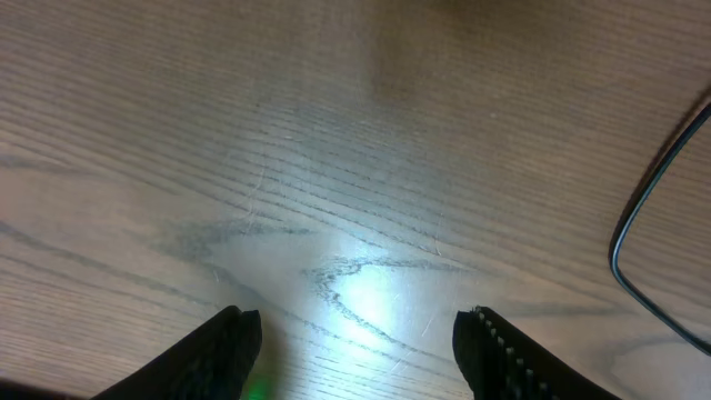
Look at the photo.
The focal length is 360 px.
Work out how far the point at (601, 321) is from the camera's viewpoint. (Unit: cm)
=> approx. 24.5 cm
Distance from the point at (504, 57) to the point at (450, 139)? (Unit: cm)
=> approx. 5.2 cm
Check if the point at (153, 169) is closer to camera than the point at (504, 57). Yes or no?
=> no
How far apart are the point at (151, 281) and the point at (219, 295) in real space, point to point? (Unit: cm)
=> approx. 4.9 cm
